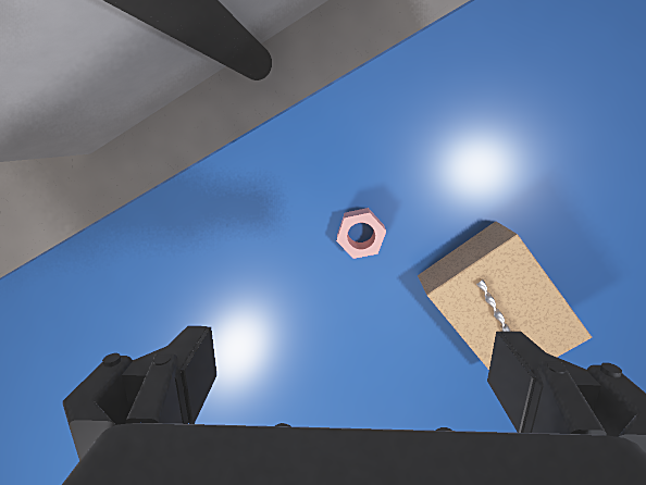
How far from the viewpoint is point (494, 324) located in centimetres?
29.6

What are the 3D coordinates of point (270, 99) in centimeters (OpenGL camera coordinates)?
(-14.9, 40.4, -96.7)

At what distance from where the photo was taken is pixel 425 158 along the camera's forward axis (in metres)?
0.298

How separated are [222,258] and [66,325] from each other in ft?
0.658

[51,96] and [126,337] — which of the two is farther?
[51,96]

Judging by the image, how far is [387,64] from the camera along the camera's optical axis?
0.278m

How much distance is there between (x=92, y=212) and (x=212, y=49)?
2.578 ft

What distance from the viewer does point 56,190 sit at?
1095 millimetres

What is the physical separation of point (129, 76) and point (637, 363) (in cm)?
93.4

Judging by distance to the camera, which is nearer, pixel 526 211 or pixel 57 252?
pixel 526 211

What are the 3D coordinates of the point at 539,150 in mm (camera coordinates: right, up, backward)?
(184, 78, -290)

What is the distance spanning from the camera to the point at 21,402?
0.418 m

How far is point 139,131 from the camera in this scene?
1.019 metres

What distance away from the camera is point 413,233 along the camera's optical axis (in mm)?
320

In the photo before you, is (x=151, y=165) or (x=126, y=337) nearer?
(x=126, y=337)

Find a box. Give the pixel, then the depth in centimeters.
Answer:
(509, 291), 28.6 centimeters

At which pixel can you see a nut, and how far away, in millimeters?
[367,245], 314 millimeters

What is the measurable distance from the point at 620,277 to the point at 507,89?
20.6 cm

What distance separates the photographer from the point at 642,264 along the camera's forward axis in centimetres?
31.4
